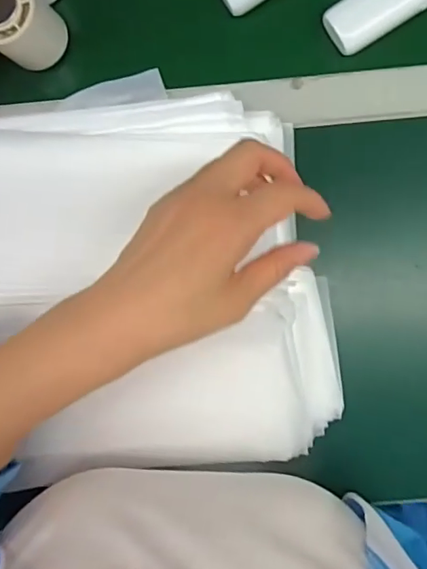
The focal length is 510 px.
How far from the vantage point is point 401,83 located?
402 millimetres

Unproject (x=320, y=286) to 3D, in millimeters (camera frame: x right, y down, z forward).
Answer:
(85, -3, 400)

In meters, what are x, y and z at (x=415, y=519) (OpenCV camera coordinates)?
(0.226, 0.252, 0.592)

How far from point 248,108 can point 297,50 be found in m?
0.115

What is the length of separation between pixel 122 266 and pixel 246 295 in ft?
0.218

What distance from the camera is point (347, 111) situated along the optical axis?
405 millimetres

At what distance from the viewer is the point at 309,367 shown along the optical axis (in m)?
0.392

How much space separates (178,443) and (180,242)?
182mm

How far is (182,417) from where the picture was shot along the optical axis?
0.370 metres

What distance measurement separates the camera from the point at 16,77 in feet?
1.442

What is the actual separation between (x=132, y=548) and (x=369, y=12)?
39.2cm

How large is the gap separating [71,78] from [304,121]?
0.787 ft

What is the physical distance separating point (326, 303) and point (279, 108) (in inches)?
6.23

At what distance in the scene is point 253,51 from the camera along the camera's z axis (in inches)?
18.44

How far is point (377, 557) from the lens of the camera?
0.970 ft

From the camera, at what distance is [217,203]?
0.826ft

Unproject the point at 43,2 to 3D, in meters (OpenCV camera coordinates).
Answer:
(-0.137, -0.232, 0.399)

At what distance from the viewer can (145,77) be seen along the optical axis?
411mm
